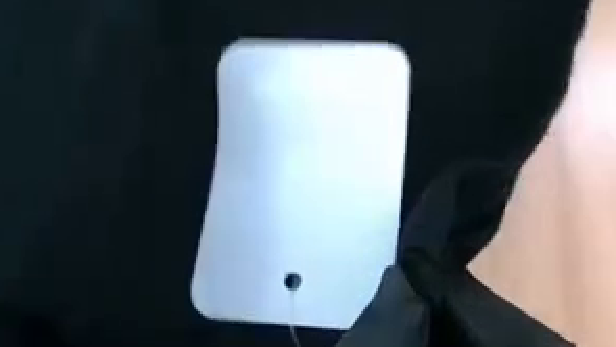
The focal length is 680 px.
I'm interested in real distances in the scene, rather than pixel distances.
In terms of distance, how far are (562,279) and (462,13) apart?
71 millimetres

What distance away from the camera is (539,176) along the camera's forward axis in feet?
0.551

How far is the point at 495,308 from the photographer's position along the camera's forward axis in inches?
3.36

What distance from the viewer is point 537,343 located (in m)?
0.075

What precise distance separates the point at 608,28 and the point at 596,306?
0.086 metres

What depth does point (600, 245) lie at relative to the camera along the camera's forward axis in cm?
16.9

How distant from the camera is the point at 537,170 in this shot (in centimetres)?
16.8

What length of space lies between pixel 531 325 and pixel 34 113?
0.099 m

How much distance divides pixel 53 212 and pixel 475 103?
0.098m

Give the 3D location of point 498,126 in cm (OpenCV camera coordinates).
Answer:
(4.7, -1.2, 16.5)

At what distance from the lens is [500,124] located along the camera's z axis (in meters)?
0.165

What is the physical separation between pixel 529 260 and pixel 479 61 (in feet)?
0.167

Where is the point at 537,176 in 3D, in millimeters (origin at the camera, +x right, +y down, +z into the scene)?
(58, 1, 168)

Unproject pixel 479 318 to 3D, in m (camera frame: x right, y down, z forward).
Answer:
(0.021, 0.018, 0.082)

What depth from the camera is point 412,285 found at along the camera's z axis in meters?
0.096

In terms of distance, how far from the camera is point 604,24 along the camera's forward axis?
197 mm

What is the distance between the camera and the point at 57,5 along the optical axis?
0.142 metres
